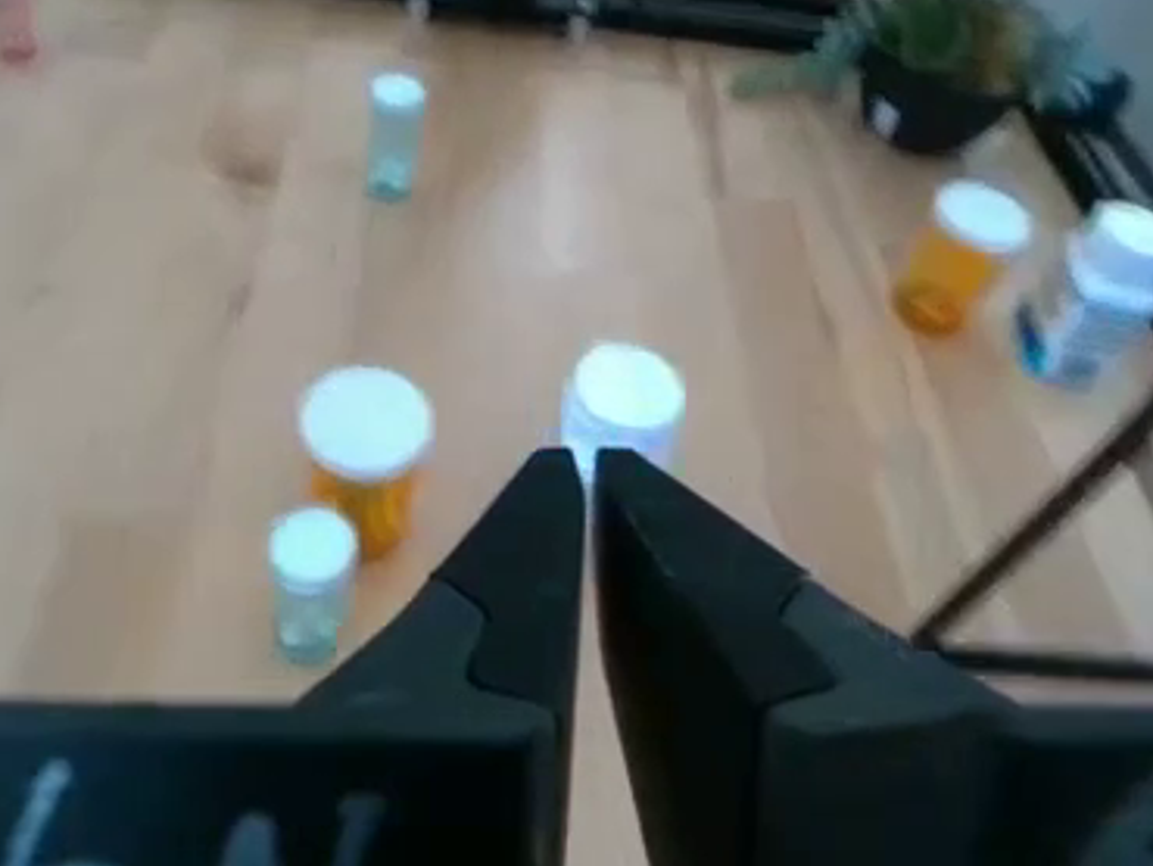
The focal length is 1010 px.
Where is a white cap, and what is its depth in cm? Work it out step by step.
Position in the image: (366, 412)
Edges: (300, 425), (431, 425)
Apparent size = 431 - 300 = 131 px
True size ≈ 4.5 cm
Depth = focal length * true size / apparent size = 1010 * 4.5 / 131 = 34.7 cm
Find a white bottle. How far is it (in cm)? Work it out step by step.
Position in the image: (1086, 313)
Edges: (1060, 267), (1145, 330)
Apparent size = sqrt((1145 - 1060)^2 + (330 - 267)^2) = 106 px
True size ≈ 4.8 cm
Depth = focal length * true size / apparent size = 1010 * 4.8 / 106 = 45.7 cm
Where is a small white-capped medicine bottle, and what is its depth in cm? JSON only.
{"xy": [310, 546], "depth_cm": 31.5}
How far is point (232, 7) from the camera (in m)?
0.65
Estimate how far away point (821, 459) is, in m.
0.45
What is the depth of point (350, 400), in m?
0.35
